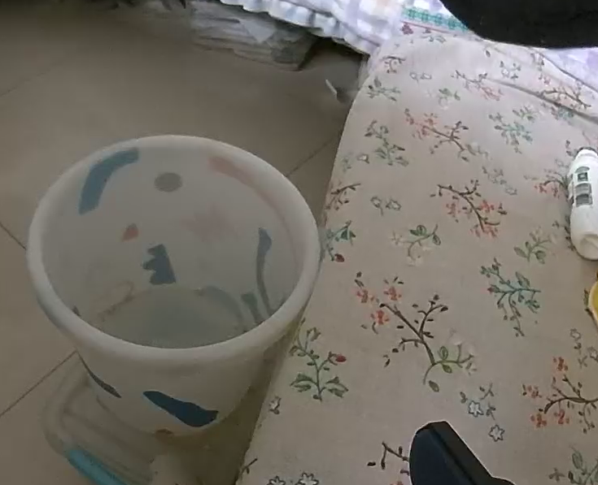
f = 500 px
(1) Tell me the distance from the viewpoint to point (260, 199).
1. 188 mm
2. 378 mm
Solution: 2. 378 mm
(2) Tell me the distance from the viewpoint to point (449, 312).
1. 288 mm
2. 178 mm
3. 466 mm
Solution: 1. 288 mm
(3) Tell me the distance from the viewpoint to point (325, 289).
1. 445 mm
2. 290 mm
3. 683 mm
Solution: 2. 290 mm
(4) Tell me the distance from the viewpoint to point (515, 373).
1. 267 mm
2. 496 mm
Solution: 1. 267 mm
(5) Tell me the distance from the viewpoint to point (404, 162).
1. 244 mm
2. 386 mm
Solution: 2. 386 mm
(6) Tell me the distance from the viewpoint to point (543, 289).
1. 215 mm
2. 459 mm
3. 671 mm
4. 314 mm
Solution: 4. 314 mm
